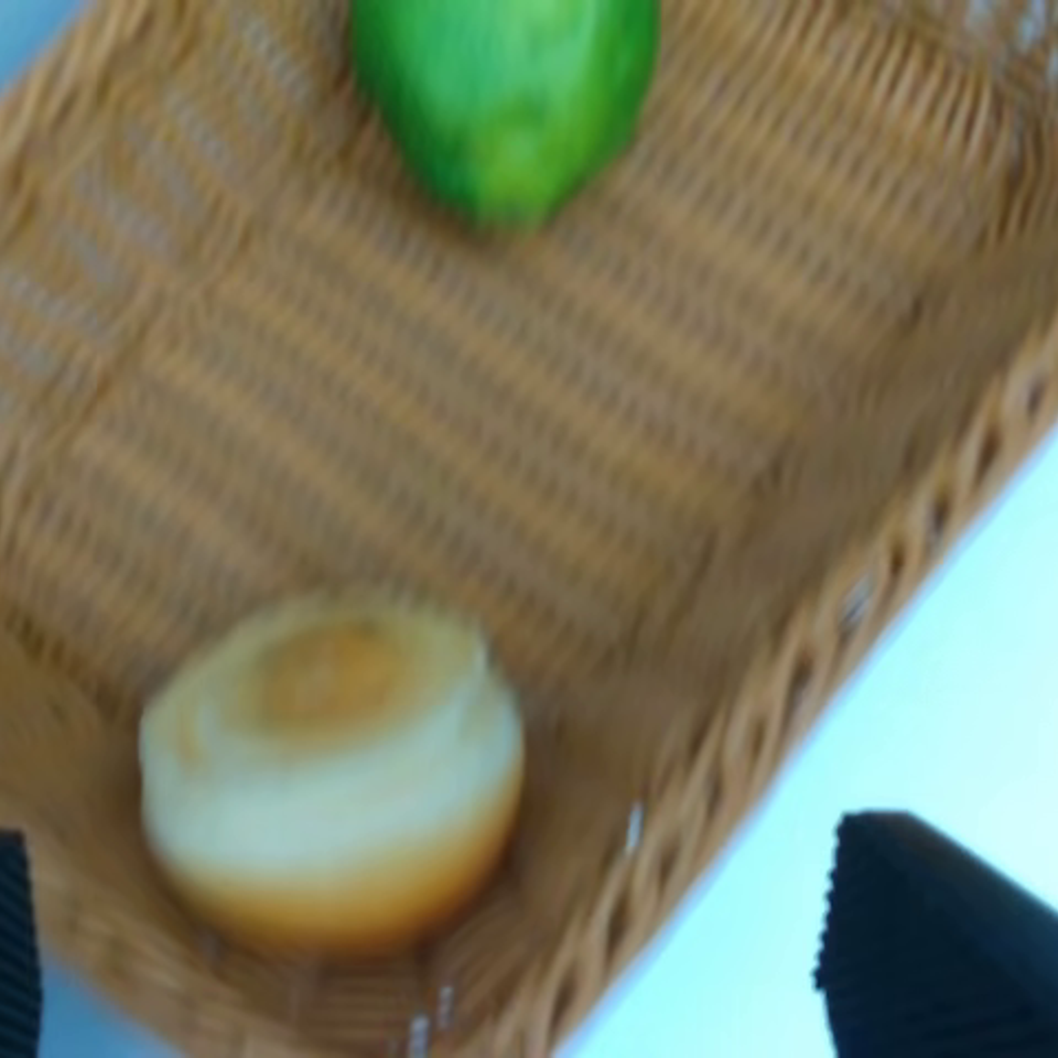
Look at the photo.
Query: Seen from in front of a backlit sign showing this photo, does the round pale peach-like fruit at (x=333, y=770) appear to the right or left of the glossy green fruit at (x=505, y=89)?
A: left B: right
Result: A
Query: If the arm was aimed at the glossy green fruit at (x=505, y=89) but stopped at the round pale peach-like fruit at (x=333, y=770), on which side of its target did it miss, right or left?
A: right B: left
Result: B
